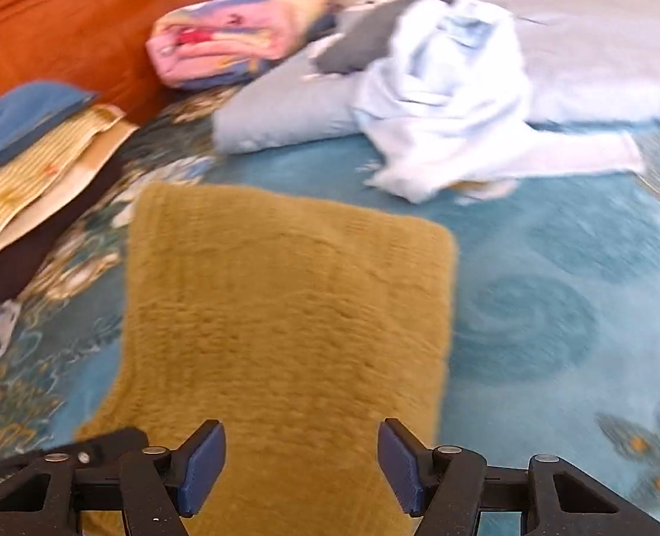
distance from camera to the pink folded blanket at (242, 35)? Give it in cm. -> approx. 107 cm
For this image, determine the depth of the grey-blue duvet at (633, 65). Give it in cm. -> approx. 45 cm
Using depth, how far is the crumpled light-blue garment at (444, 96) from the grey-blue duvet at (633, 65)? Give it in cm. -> approx. 30 cm
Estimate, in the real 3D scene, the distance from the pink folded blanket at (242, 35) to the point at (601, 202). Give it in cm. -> approx. 103 cm
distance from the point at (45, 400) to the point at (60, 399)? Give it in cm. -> approx. 3 cm
